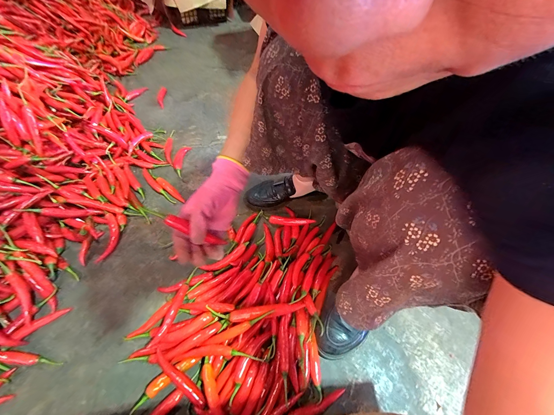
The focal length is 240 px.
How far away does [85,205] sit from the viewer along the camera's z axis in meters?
0.598

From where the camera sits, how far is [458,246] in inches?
6.17

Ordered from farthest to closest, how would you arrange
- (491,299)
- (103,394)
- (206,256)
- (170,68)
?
(170,68) → (103,394) → (206,256) → (491,299)

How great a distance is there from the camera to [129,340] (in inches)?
18.92

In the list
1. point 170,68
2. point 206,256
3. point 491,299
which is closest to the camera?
point 491,299

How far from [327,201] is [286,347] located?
39.6cm

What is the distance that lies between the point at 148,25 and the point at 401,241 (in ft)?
5.270

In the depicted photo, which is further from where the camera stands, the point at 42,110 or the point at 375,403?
the point at 42,110

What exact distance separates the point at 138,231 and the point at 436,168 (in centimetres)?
65.2

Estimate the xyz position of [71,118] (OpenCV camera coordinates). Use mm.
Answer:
(-580, -251, 682)

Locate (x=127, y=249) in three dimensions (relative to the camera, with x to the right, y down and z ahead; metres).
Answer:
(-0.361, 0.102, 0.584)

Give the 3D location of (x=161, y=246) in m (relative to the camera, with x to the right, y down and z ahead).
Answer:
(-0.285, 0.096, 0.594)

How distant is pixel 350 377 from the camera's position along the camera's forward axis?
475 millimetres

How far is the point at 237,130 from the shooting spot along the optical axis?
41.5 cm

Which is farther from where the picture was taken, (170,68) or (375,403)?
(170,68)

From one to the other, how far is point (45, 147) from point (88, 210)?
185mm

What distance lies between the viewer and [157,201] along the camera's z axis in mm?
659

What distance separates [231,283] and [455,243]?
46.4cm

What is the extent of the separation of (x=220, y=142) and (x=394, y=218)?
72.7 centimetres

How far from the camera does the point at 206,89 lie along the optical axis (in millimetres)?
998

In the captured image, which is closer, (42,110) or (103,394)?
(103,394)

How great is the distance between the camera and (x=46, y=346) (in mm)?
471

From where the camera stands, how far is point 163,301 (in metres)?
0.527
